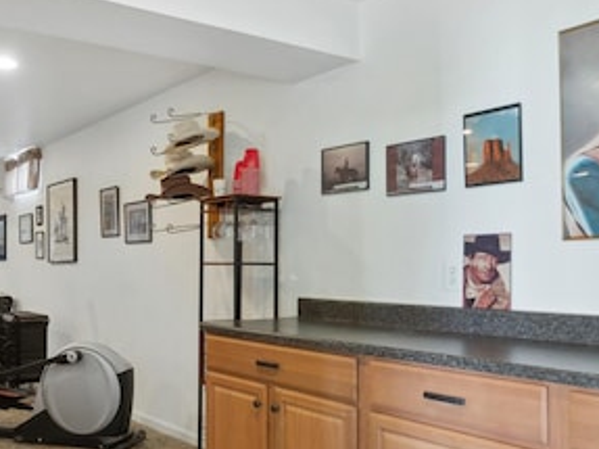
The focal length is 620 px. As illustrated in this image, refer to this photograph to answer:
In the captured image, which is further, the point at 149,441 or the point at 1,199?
the point at 1,199

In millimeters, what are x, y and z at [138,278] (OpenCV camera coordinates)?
(-1223, 412, 4581)

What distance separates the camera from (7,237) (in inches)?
276

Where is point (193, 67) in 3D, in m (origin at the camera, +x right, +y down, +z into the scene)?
(-0.69, -0.99, 3.98)

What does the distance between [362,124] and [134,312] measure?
7.98ft

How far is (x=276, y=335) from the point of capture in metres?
2.52

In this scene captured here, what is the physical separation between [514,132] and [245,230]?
1.58 metres

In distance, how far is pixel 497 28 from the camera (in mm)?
2683

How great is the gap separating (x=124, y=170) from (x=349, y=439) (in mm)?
3231

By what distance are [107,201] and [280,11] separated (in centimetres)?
270

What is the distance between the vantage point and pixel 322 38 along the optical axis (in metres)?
3.00

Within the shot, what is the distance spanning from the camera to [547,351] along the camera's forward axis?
7.17 ft

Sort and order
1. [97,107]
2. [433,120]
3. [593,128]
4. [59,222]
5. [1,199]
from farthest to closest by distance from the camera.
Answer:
[1,199] → [59,222] → [97,107] → [433,120] → [593,128]

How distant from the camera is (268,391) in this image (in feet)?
8.36

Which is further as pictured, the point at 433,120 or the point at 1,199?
the point at 1,199

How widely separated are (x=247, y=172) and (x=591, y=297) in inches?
70.4

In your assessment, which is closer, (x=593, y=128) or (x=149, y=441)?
(x=593, y=128)

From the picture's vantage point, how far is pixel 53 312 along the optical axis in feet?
19.2

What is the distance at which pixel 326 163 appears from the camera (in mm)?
3259

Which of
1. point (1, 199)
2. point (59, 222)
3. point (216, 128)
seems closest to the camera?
point (216, 128)

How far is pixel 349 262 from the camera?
3.12 meters

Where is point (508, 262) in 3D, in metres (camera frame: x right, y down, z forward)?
(0.76, 0.15, 2.58)

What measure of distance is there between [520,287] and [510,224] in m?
0.24
